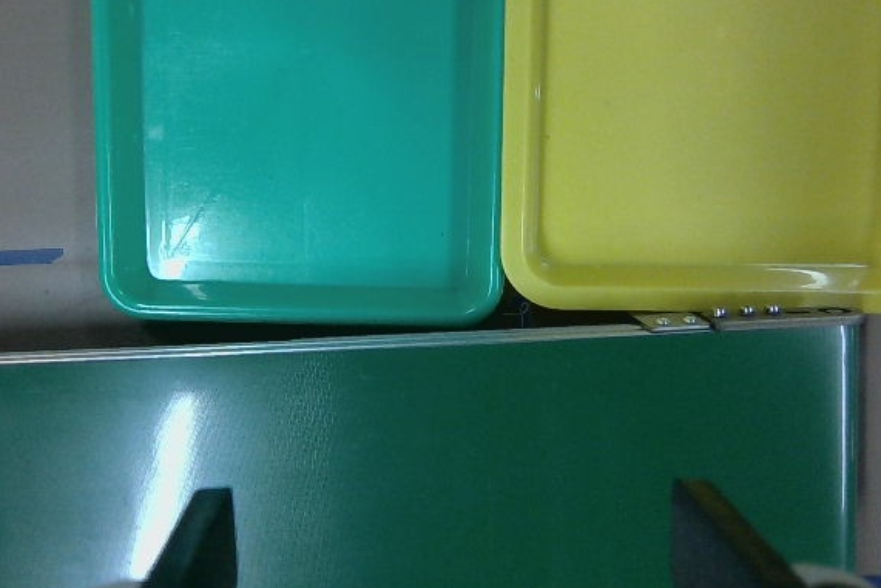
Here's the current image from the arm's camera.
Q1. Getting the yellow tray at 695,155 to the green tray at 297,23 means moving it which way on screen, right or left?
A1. Left.

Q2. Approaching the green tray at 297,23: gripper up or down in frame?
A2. Up.

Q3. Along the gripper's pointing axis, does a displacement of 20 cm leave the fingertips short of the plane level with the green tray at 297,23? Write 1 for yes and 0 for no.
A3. 1

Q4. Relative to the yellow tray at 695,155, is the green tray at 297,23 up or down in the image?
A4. Up.

